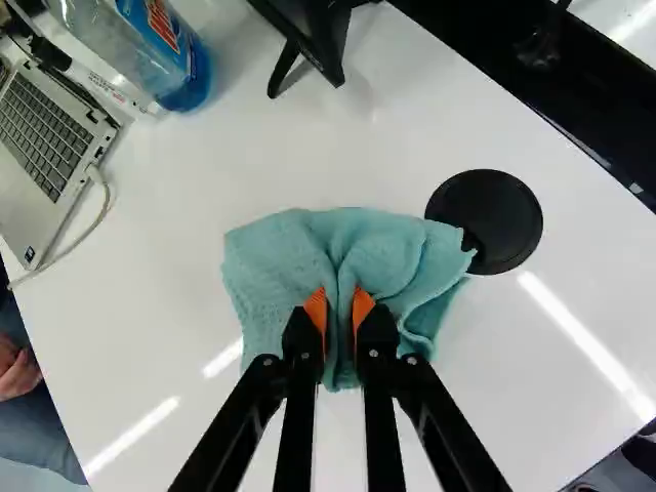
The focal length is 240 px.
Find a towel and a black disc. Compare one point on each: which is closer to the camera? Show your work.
Towel: at (404, 258), depth ≈ 18.0 cm
Black disc: at (486, 202), depth ≈ 20.1 cm
Comparison: 18.0 < 20.1
Closer to the camera: towel
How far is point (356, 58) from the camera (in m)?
0.245
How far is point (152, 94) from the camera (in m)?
0.252
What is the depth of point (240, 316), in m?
0.217
